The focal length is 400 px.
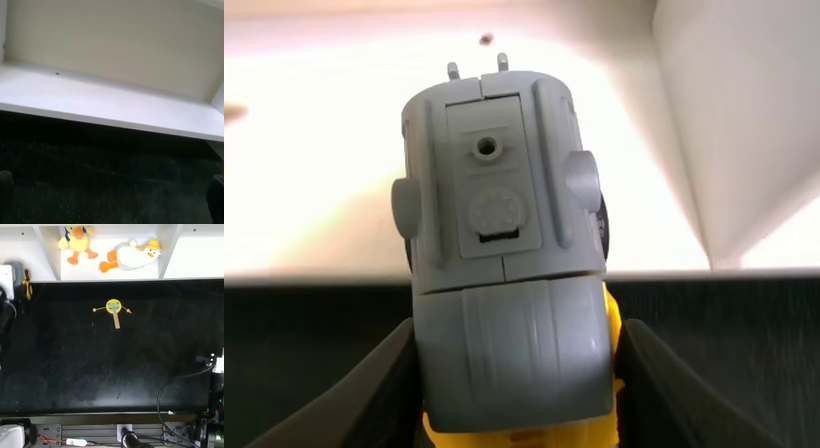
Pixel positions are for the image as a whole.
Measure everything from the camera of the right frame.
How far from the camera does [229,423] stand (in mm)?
238

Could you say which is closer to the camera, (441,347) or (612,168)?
(441,347)

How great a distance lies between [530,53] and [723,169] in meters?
0.14

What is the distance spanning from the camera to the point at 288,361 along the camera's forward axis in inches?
10.07

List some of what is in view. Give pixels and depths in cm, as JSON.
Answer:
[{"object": "toy vehicle", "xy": [506, 237], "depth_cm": 8.4}]

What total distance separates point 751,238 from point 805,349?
149mm

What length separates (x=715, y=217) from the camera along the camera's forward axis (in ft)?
0.63

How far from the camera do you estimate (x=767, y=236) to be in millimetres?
169

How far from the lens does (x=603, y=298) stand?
0.09 m

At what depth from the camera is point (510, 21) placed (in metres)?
0.28

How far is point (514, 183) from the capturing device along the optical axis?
0.282 feet

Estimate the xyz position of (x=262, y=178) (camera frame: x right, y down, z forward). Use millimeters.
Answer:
(-145, -25, 216)

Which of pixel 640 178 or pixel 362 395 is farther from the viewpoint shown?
pixel 640 178

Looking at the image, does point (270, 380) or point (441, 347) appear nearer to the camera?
point (441, 347)

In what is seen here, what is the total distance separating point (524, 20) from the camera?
277 mm

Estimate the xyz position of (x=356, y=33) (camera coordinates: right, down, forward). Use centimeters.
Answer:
(-11.5, -13.2, 27.2)

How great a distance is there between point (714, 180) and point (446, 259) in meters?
0.16
